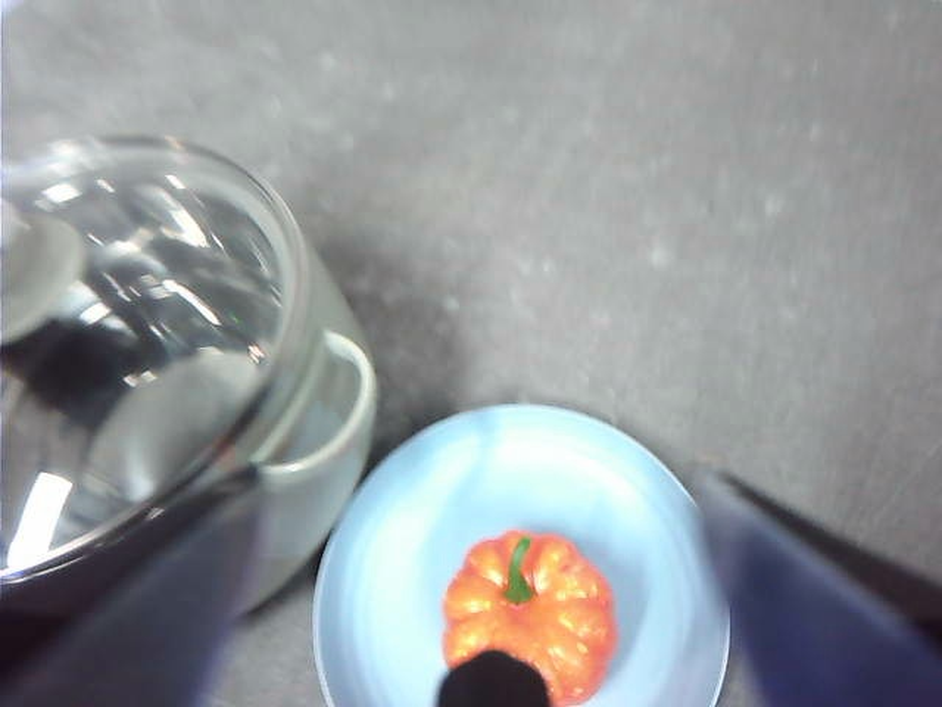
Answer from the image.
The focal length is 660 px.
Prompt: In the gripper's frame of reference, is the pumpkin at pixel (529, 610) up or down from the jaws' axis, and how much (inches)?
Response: You'd move 5.3 inches down.

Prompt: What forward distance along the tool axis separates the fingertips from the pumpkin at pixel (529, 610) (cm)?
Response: The pumpkin at pixel (529, 610) is 11.1 centimetres ahead.

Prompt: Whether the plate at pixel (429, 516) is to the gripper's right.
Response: no

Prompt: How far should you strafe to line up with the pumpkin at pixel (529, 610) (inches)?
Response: Close to 0.8 inches to the right.

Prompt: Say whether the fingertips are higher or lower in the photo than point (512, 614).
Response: The fingertips are higher in the photo.

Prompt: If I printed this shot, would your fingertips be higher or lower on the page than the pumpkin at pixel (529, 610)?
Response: The fingertips are higher in the shot.

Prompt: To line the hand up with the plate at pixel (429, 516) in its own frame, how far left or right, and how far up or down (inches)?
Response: It's 1.2 inches to the left and 5.8 inches down in the gripper's frame.

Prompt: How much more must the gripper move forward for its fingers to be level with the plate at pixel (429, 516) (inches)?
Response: 7.7 inches from the fingertips.

